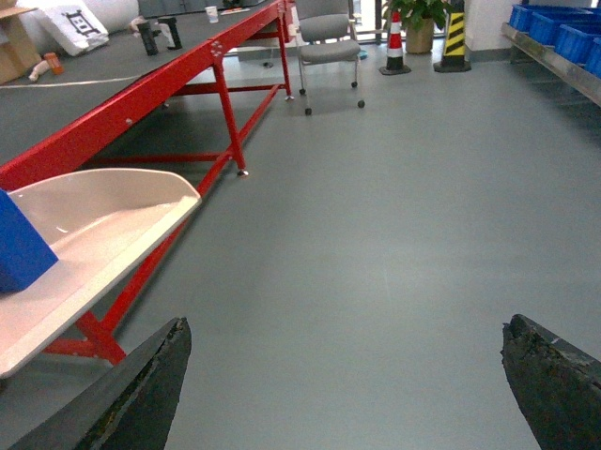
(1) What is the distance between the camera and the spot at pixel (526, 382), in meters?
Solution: Maybe 0.087 meters.
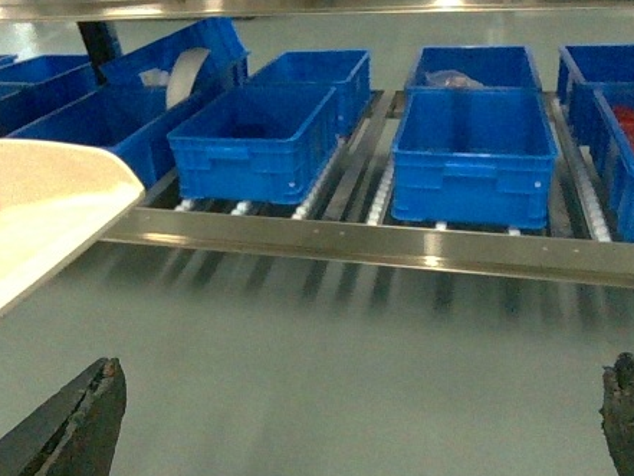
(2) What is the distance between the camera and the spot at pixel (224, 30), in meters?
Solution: Maybe 1.922 meters.
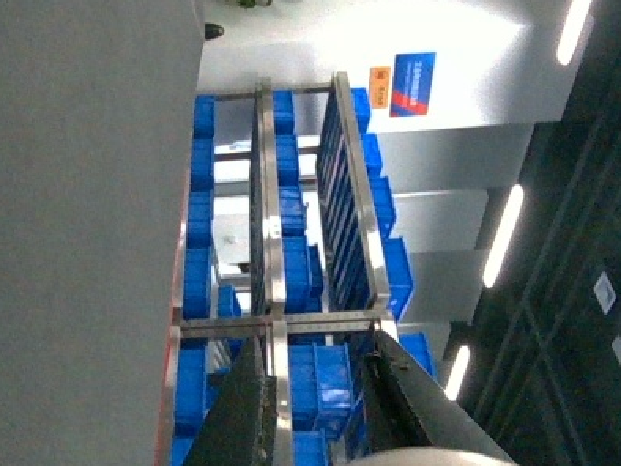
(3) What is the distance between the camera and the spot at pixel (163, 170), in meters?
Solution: Maybe 0.873 meters.
